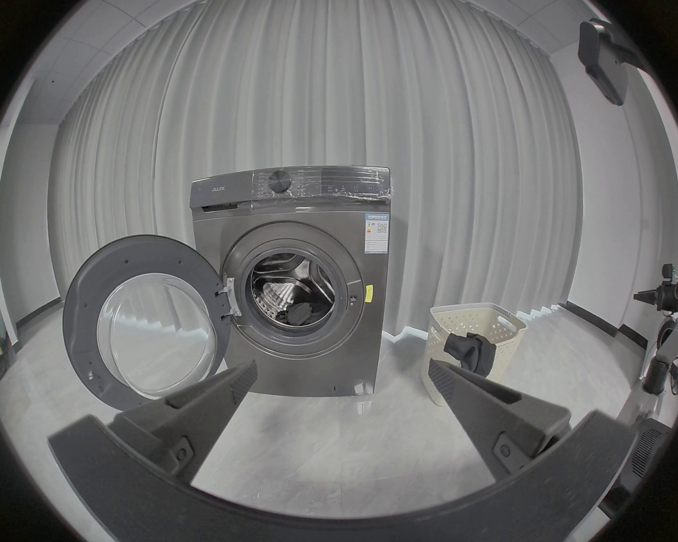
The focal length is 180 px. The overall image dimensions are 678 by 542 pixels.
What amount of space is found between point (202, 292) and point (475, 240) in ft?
4.170

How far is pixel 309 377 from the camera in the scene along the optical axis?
24.79 inches

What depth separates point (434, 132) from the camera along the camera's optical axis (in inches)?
29.94

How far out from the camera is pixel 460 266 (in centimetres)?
96.9

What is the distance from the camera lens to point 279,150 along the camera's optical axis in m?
0.812

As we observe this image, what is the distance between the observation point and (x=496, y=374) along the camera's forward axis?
536 millimetres

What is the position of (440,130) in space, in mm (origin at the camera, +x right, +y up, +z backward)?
(540, 747, -743)

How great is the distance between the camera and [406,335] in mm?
1093

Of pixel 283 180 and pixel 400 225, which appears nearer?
pixel 283 180

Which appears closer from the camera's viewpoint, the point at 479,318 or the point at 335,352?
the point at 335,352

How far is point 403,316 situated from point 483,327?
458 millimetres

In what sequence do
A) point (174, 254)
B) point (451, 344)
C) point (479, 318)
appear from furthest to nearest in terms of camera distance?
point (479, 318), point (451, 344), point (174, 254)

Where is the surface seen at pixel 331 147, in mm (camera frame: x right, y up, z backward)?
(-39, 613, -804)

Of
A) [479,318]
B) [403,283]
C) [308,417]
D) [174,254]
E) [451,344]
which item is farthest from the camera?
[403,283]

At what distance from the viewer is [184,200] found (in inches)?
30.73

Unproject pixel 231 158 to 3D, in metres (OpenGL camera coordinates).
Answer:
(-0.590, 0.620, -0.823)

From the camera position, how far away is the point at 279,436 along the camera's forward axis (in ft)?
1.623

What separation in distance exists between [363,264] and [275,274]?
18.81 inches

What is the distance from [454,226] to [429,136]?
514mm

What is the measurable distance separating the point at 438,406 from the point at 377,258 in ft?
2.188

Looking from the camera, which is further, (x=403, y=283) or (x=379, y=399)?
(x=403, y=283)

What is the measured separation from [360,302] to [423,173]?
787 millimetres

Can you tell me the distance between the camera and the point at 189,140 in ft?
2.285
